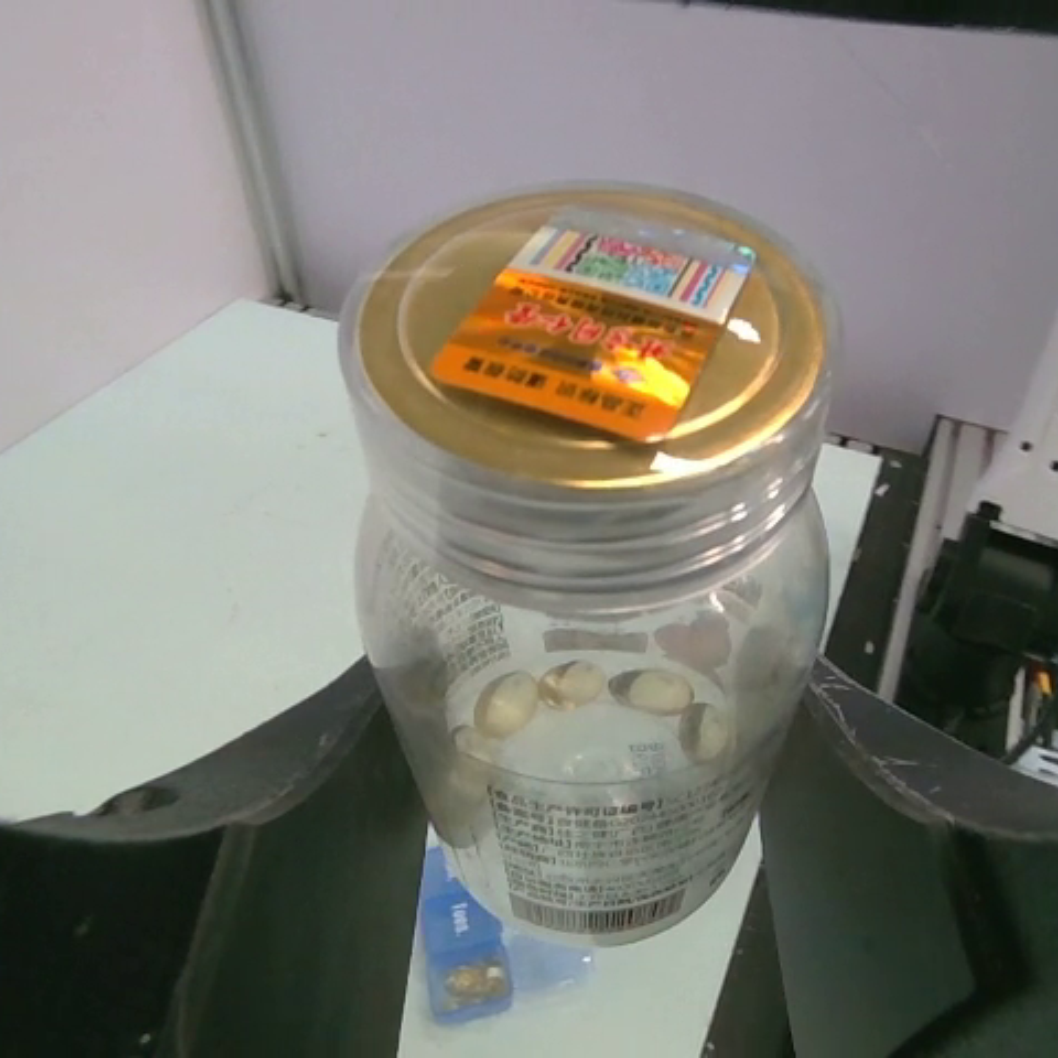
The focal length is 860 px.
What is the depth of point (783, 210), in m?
0.70
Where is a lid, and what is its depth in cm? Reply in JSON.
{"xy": [761, 375], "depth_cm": 7.3}
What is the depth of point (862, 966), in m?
0.10
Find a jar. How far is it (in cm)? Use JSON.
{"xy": [594, 605], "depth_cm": 7.9}
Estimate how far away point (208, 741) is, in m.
0.54
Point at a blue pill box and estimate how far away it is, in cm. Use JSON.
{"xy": [461, 937], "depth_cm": 43.2}
